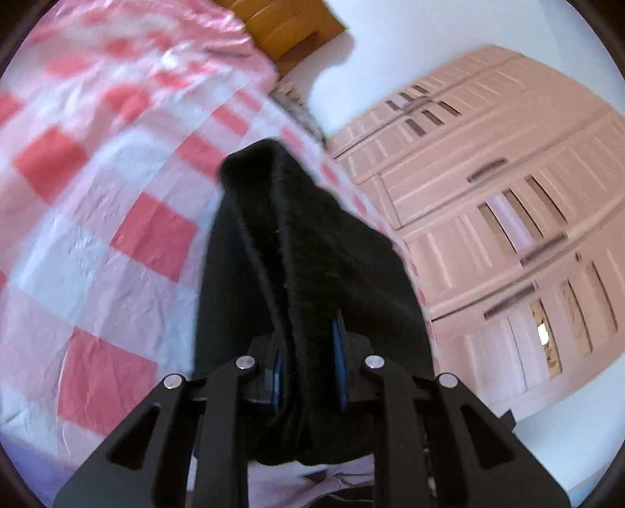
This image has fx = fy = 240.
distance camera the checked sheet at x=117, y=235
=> ~11.7 centimetres
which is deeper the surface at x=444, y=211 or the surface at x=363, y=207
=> The surface at x=444, y=211
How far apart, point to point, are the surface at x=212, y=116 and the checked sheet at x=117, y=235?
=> ~20.7 centimetres
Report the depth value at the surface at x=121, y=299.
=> ~10.6 centimetres
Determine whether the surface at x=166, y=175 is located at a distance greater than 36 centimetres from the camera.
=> No
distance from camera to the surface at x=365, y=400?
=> ~6.3 centimetres
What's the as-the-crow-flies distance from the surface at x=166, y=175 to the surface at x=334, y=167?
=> ~43.2 centimetres
